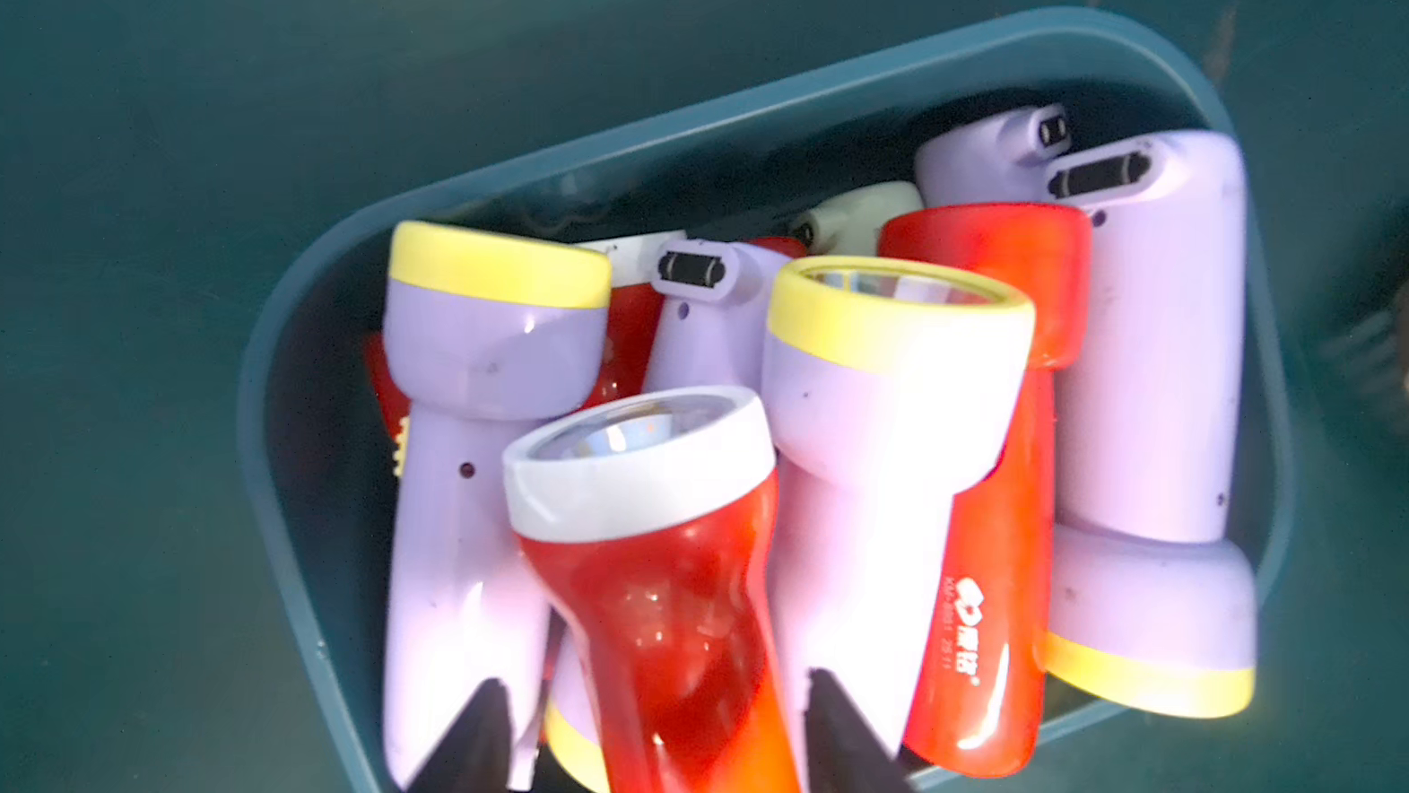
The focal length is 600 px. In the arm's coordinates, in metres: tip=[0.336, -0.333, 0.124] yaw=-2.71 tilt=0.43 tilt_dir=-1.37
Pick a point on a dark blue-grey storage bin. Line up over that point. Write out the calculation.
Dark blue-grey storage bin: at (613, 181)
Spot straight below the gripper: (657, 661)
Gap right in the image ≈ -0.005 m
Gap up in the image ≈ 0.080 m
Image right, in the arm's axes = (cos(yaw), sin(yaw)) = (cos(-2.71), sin(-2.71)) = (-0.908, -0.418)
Image up, in the arm's axes = (-sin(yaw), cos(yaw)) = (0.418, -0.908)
Move = gap right * image right + gap up * image up = -0.005 * (-0.908, -0.418) + 0.080 * (0.418, -0.908) = (0.038, -0.071) m
New position = tip + move = (0.336, -0.333) + (0.038, -0.071) = (0.374, -0.404) m
Distance to move = sqrt(0.038^2 + (-0.071)^2) = 0.081 m
Already lined up (within 0.02 m)? 0.081 >= 0.02, so no
